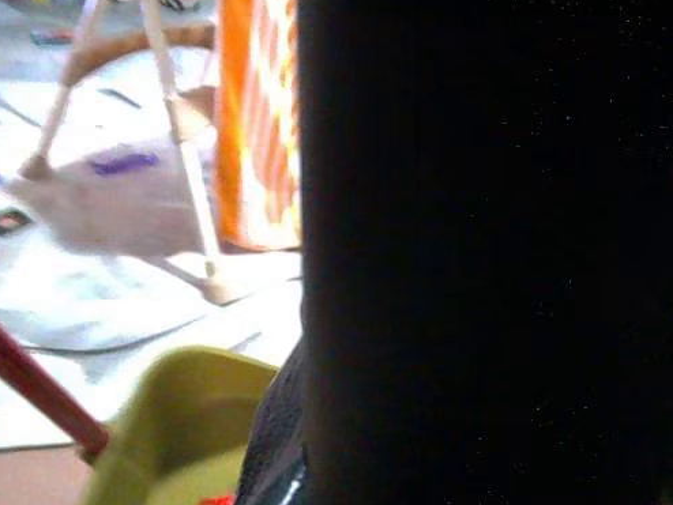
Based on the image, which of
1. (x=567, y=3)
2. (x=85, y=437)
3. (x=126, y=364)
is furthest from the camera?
(x=126, y=364)

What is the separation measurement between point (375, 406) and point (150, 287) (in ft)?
3.529

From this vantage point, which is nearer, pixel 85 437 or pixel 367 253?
pixel 367 253

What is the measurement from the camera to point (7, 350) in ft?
1.104

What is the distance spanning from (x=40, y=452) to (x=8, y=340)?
1.924 ft

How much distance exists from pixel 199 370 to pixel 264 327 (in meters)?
0.546

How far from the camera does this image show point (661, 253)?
0.053 metres

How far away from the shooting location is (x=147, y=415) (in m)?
0.464

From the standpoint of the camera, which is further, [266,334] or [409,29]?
[266,334]

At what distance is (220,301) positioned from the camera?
1071mm

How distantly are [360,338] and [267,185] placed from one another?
109.4 centimetres

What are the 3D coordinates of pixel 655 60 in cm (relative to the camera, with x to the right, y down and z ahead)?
(2.9, -1.8, 5.0)

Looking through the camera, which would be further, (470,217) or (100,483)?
(100,483)

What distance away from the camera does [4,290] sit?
1.029 metres

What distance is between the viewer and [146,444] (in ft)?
1.539

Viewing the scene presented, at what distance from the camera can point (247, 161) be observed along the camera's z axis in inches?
42.54

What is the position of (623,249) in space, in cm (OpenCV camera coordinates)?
(2.8, 0.0, 5.3)

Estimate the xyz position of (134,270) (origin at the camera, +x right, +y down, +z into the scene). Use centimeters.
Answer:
(-39.8, 3.4, 111.0)

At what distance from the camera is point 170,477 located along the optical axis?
0.501 meters

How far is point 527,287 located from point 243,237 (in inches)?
45.00

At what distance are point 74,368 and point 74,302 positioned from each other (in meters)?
0.151

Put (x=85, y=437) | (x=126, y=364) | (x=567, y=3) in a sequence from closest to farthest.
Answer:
1. (x=567, y=3)
2. (x=85, y=437)
3. (x=126, y=364)

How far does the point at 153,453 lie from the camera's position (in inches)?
18.86
